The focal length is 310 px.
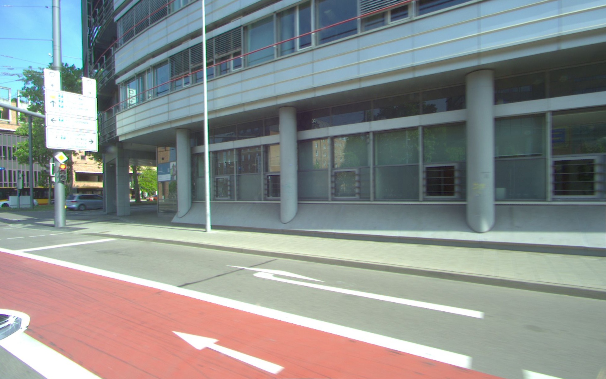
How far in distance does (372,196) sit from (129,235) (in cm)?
878

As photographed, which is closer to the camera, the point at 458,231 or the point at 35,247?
the point at 458,231

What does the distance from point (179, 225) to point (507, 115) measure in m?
12.9

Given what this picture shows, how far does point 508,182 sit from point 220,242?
27.0 ft

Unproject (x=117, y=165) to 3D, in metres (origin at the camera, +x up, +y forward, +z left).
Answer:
(1.93, 20.96, 12.54)

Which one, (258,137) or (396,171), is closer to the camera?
(396,171)

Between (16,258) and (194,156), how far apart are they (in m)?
8.14

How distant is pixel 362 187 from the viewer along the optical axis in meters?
10.3

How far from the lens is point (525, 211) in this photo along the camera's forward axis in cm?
776

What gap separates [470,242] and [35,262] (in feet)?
34.2

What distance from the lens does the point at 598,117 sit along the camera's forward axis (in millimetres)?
8222

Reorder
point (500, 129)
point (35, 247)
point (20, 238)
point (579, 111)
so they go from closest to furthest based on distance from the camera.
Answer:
point (579, 111) → point (500, 129) → point (35, 247) → point (20, 238)

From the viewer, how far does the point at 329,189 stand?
10.7 metres

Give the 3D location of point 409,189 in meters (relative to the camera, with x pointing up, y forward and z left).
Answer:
(0.18, 9.47, -3.24)

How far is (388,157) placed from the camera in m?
10.1

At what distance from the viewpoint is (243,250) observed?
8.40 m

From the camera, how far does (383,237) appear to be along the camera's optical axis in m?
8.93

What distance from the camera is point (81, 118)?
662 inches

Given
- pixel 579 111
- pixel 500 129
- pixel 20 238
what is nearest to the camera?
pixel 579 111

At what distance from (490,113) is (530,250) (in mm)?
3281

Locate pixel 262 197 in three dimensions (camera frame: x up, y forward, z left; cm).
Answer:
(-10, 1229, 164)

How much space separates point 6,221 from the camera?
20.3 metres

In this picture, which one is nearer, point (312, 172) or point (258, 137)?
point (312, 172)
